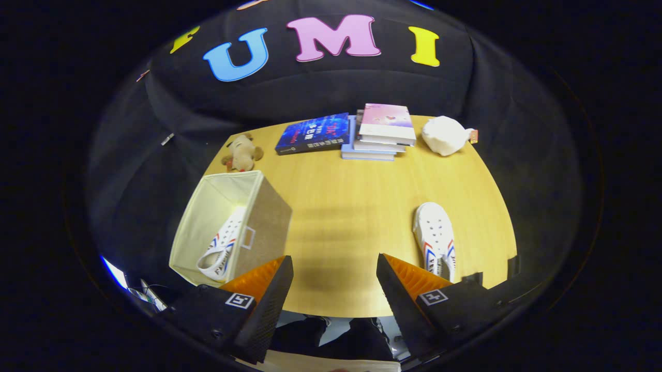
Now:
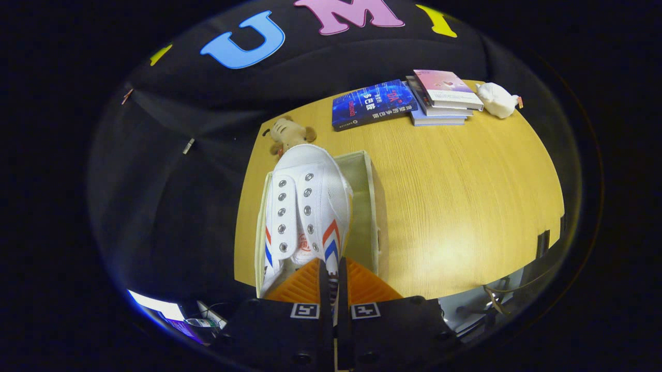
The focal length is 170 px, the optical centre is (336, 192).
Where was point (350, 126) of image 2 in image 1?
[289, 152]
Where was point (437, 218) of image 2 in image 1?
[330, 243]
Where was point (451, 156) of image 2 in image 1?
[364, 189]
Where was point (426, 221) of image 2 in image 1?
[319, 244]
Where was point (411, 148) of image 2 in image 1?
[330, 178]
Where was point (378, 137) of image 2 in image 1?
[307, 165]
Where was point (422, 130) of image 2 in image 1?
[347, 163]
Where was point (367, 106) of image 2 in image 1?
[306, 136]
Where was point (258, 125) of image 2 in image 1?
[227, 136]
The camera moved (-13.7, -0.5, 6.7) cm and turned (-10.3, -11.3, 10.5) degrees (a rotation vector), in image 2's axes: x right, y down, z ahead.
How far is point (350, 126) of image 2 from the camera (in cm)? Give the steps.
In image 1: (289, 152)
Lens distortion: too large to triangulate
Depth by eye ~ 48.5 cm
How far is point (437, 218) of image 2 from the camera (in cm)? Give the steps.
In image 1: (330, 243)
Lens distortion: too large to triangulate
Depth by eye ~ 31.1 cm
